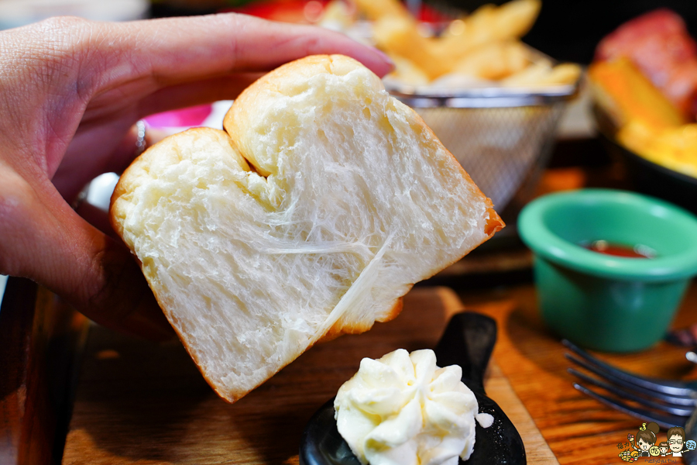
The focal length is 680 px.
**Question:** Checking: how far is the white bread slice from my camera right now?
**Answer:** About 21.3 cm.

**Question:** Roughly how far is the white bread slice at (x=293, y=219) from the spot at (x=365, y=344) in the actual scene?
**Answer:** About 7.8 cm.

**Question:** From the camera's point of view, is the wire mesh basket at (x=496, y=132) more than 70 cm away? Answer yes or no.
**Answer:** No.

